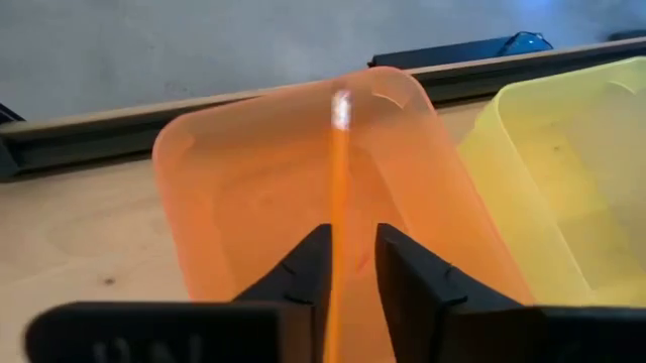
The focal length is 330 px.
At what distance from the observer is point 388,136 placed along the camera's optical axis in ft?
0.682

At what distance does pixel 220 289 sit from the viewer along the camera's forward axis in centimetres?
17.7

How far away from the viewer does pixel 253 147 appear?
0.648 ft

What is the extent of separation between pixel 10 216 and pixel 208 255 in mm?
117

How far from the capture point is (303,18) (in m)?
1.043

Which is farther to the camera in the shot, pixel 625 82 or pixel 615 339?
pixel 625 82

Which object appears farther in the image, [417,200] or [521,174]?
[417,200]

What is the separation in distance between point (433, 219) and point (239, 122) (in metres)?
0.127

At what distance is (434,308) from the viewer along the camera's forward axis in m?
0.060

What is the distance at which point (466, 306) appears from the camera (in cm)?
5.6

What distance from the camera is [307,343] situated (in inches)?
2.19

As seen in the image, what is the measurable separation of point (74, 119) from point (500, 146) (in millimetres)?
249

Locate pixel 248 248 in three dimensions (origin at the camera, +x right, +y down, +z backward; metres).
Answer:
(-0.044, 0.036, -0.186)

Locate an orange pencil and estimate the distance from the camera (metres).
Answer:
(338, 171), 0.206 metres

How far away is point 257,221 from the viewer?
19.2 cm

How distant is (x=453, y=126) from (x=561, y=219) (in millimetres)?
96

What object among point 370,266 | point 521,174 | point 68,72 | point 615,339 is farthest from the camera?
point 68,72

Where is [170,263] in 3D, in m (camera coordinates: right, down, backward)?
(-0.089, 0.045, -0.186)
